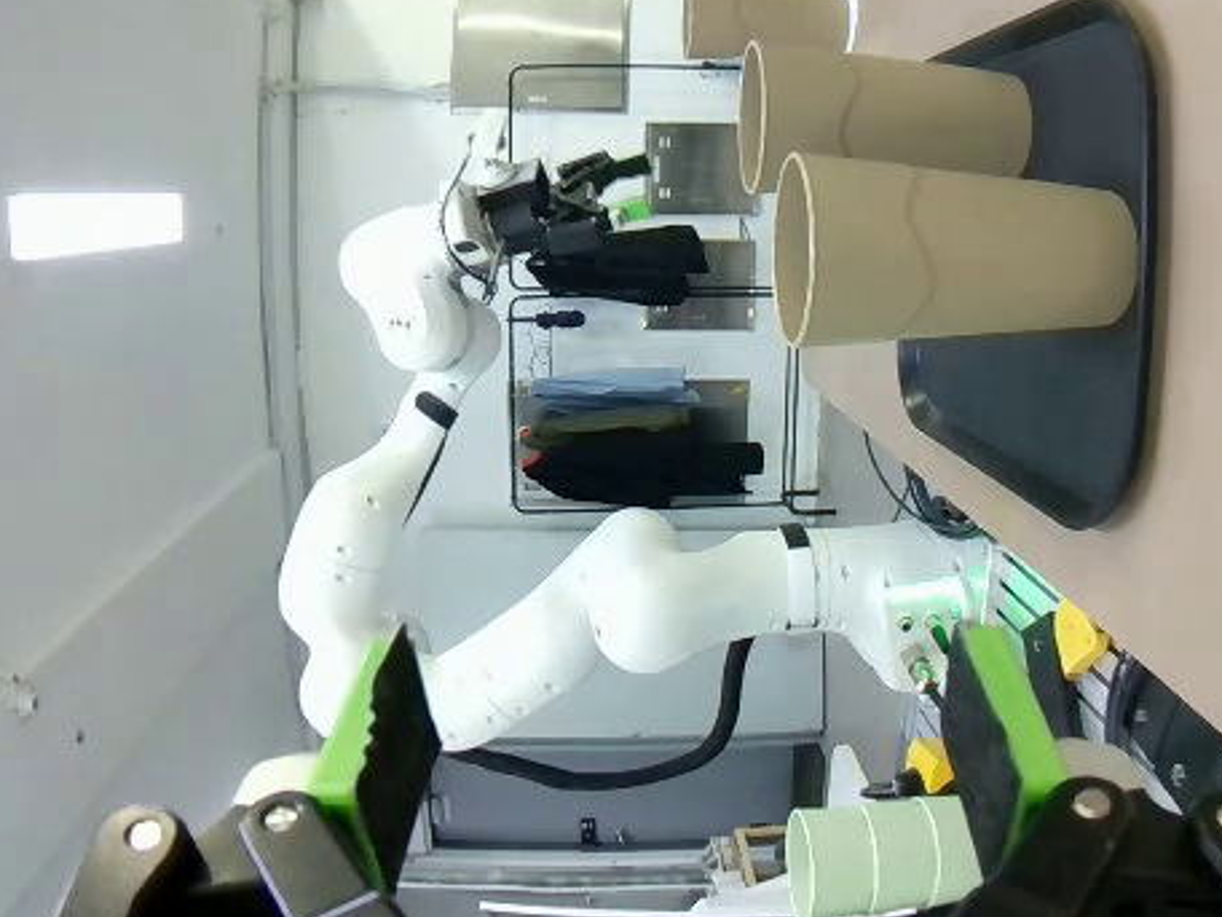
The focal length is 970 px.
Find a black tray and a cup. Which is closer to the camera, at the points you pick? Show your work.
Black tray: at (1043, 411), depth ~ 50.7 cm
Cup: at (888, 250), depth ~ 38.8 cm
Depths: 38.8 < 50.7
Answer: cup
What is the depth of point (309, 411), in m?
4.231
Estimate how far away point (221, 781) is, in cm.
309.7
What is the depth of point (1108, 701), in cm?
65.8
